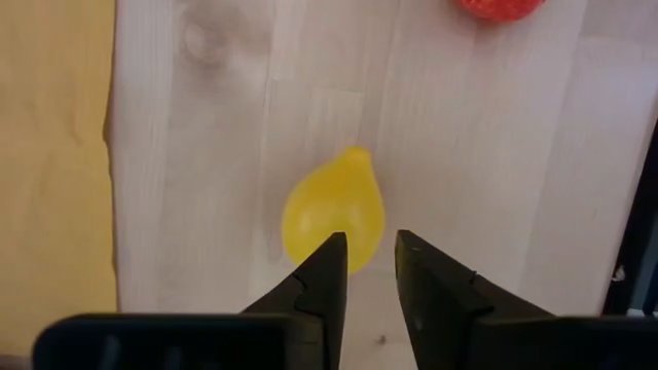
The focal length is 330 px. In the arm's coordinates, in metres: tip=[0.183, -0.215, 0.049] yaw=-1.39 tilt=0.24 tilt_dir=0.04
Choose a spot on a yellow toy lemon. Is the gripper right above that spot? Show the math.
Yellow toy lemon: at (334, 205)
Where the gripper would land: (355, 229)
Gap right in the image ≈ -0.008 m
Gap up in the image ≈ 0.010 m
Image right, in the arm's axes = (cos(yaw), sin(yaw)) = (cos(-1.39), sin(-1.39)) = (0.180, -0.984)
Image up, in the arm's axes = (-sin(yaw), cos(yaw)) = (0.984, 0.180)
Move = gap right × image right + gap up × image up = -0.008 × (0.180, -0.984) + 0.010 × (0.984, 0.180) = (0.008, 0.010) m
Goal = tip + move = (0.183, -0.215) + (0.008, 0.010) = (0.191, -0.205) m
Length of the move = √(0.008² + 0.010²) = 0.013 m
Lined up (within 0.02 m)? 0.013 < 0.02, so yes
